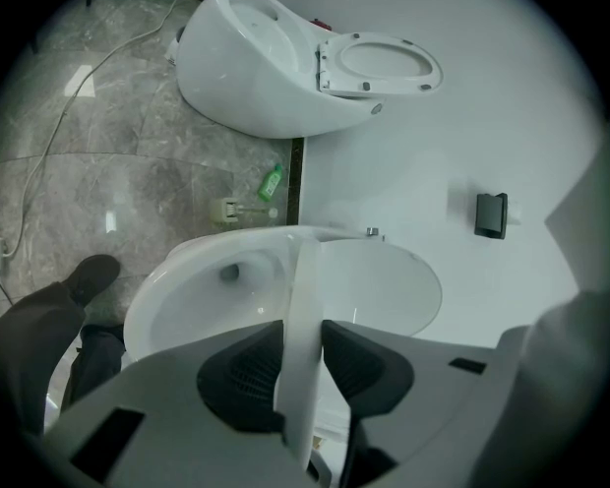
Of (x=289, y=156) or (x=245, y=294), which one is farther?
(x=289, y=156)

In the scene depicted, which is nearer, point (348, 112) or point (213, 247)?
point (213, 247)

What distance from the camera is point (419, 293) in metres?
0.383

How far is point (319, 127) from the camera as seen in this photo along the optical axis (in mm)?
514

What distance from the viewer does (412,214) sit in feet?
1.944

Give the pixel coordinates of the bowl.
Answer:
(183, 288)

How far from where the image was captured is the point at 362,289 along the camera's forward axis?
44.7 centimetres

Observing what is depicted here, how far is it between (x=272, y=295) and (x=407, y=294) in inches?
17.26

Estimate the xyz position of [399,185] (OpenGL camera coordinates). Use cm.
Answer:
(44.7, 27.5, -60.9)

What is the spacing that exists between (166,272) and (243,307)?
1.154 feet

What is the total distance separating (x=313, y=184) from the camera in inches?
33.43

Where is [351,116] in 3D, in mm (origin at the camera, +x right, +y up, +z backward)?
(170, 458, -427)

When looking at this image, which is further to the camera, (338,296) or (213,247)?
(338,296)

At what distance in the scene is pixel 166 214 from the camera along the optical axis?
40.4cm

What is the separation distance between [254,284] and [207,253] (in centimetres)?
32.7

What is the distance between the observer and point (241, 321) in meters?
0.433

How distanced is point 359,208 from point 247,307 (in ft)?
2.203

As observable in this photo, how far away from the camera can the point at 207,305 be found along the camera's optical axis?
0.402 m
